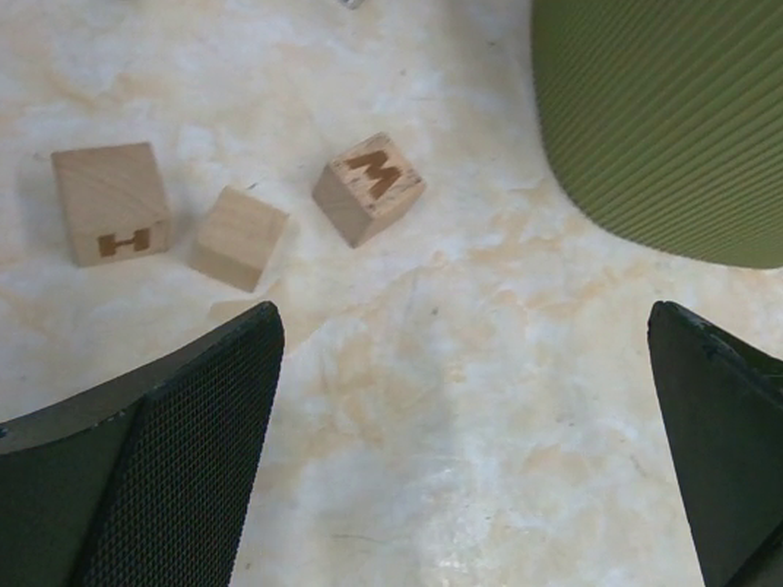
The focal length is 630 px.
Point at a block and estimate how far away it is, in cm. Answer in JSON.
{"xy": [108, 181], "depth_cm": 20.3}
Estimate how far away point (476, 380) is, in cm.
26.4
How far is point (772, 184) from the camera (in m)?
0.270
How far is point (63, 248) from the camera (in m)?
0.217
